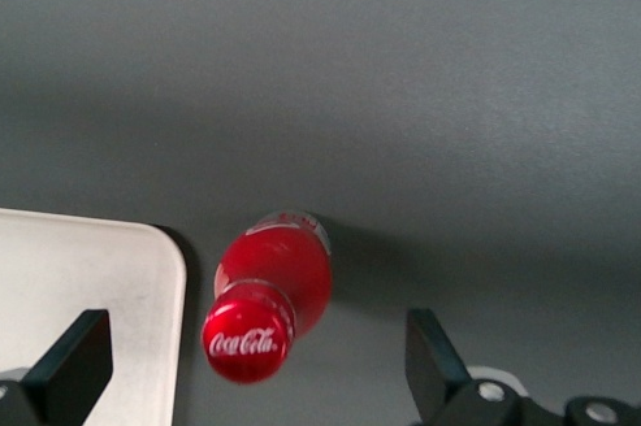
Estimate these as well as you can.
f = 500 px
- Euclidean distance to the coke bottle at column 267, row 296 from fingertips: 1.8cm
